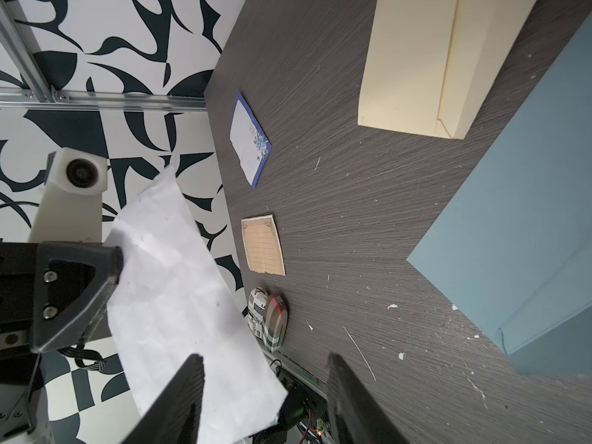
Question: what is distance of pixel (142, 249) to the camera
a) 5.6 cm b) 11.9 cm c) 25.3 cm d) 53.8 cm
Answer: b)

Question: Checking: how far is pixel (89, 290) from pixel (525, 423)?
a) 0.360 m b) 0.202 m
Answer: a)

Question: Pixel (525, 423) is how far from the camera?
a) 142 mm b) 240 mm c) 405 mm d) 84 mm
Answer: b)

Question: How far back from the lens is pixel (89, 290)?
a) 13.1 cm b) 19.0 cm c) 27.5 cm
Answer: a)

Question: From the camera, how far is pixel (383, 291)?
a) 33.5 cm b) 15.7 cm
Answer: a)

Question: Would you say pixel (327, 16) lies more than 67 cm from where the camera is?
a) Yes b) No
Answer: b)

